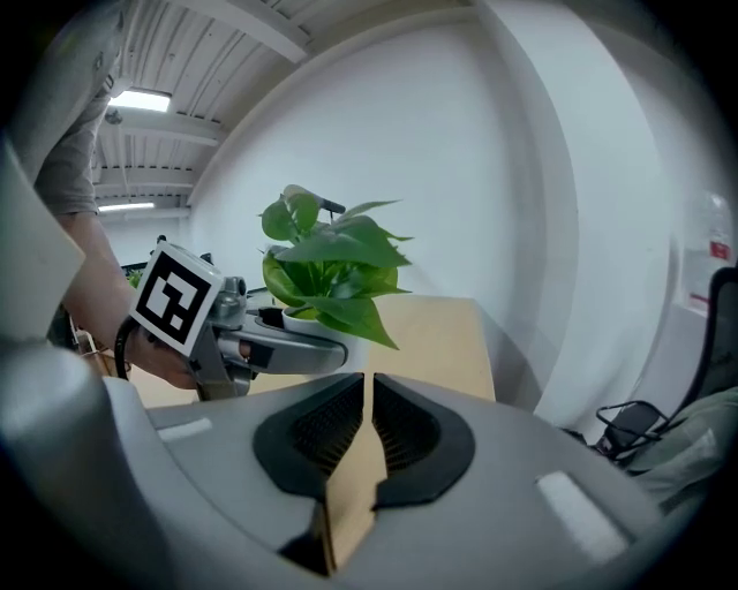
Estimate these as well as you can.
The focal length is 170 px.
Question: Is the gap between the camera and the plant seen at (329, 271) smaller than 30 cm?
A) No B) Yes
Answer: B

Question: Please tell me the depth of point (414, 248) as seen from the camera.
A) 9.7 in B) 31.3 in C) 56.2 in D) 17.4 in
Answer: B

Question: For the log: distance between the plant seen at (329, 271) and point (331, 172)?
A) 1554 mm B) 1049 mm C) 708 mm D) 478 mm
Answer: B

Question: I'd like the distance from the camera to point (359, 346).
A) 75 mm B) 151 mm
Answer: B

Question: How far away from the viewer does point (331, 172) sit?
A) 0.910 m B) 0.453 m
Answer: A

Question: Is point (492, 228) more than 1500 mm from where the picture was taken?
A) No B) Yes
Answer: A

